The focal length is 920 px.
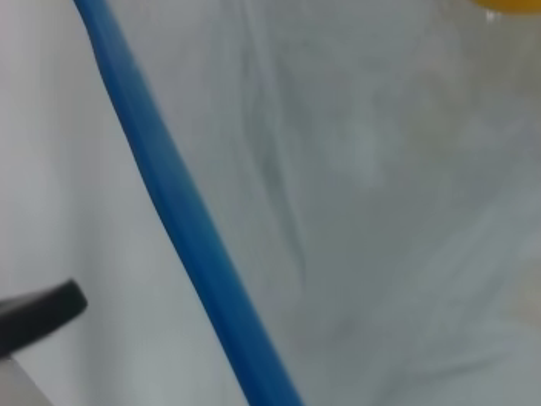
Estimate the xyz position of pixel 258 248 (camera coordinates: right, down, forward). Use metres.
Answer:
(-0.005, 0.020, 0.404)

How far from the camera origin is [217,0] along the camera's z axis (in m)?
0.433

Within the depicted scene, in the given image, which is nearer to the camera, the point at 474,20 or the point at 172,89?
the point at 474,20

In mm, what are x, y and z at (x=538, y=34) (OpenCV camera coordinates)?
(80, -50, 278)

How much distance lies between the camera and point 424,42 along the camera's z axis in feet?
1.047

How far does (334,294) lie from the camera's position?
36.1 centimetres

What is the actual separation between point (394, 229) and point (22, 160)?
390 mm

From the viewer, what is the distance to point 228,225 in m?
0.424

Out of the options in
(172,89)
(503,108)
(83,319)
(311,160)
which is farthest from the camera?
(83,319)

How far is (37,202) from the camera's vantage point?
2.066 ft

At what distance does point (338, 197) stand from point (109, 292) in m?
0.223

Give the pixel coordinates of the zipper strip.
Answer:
(197, 246)

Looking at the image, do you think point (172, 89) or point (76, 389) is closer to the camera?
point (172, 89)

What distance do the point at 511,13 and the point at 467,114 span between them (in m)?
0.034

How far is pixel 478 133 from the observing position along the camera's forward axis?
11.74 inches

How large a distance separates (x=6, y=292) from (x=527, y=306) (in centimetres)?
49.0

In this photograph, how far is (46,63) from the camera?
24.07 inches

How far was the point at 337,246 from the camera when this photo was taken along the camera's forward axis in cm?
35.9
